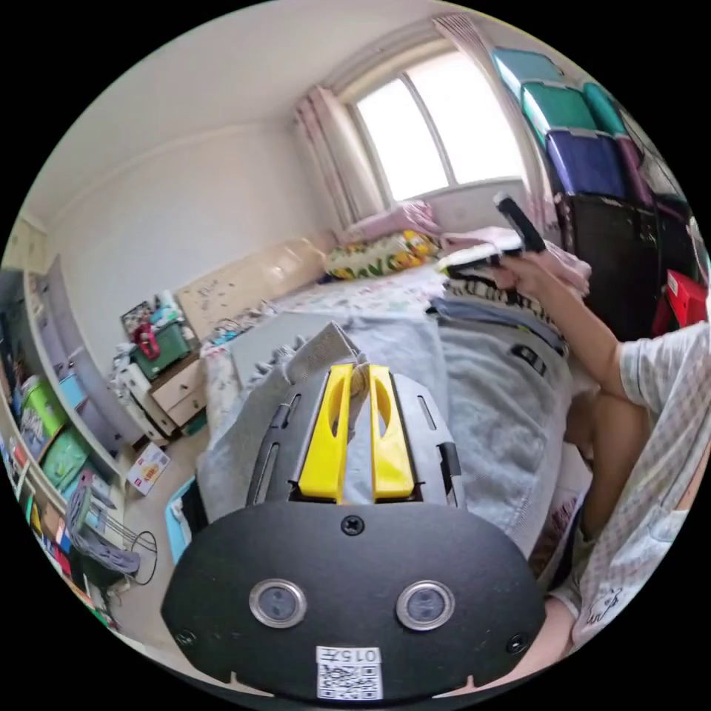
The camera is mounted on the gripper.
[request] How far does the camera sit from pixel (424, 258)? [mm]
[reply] 2406 mm.
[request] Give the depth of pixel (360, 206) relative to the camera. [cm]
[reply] It's 311.0 cm away.
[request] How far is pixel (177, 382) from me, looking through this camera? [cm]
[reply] 209.2 cm, roughly.
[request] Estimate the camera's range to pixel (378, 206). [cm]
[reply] 303.5 cm from the camera.
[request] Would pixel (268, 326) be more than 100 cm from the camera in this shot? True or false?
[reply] True
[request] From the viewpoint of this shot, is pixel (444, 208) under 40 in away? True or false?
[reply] False
